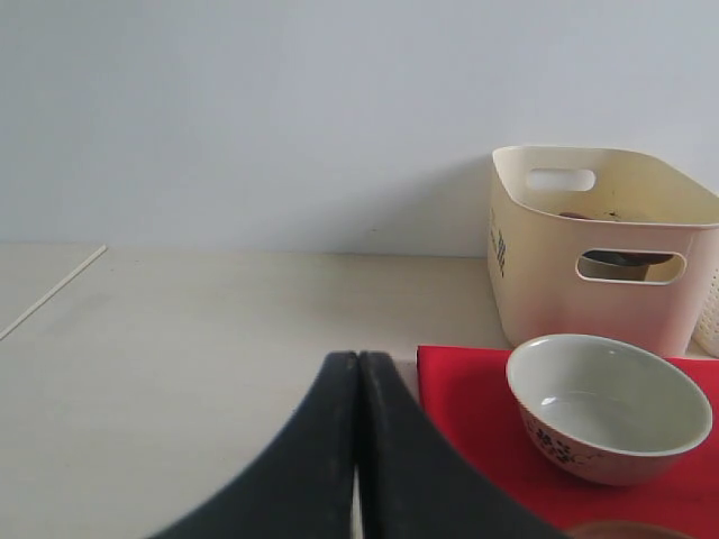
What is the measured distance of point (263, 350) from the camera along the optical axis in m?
0.511

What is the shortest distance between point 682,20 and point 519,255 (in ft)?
1.031

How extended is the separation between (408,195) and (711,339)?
13.46 inches

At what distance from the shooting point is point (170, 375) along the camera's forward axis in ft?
1.573

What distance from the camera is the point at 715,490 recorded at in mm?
357

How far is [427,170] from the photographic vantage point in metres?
0.659

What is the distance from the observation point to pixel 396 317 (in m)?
0.567

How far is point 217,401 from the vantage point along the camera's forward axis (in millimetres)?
450

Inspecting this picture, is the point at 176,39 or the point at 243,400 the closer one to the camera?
the point at 243,400

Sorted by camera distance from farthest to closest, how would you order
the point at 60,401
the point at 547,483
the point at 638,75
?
the point at 638,75 > the point at 60,401 > the point at 547,483

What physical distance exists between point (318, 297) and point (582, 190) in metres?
0.338

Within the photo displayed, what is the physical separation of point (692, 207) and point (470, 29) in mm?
283

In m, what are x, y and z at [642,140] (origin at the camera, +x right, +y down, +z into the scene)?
(0.322, -0.117, 0.631)

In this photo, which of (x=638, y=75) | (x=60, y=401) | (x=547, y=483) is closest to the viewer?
(x=547, y=483)

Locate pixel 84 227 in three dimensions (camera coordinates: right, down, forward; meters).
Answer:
(-0.351, -0.022, 0.719)

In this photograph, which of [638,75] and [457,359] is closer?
[457,359]

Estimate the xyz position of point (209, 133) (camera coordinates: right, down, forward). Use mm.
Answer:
(-175, -132, 658)

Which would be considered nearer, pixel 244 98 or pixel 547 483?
pixel 547 483

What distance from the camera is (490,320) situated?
565 millimetres

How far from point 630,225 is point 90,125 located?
59.1 cm

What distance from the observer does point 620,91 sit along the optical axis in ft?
1.998

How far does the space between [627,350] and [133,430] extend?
37.7 cm

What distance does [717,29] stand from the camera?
573 millimetres
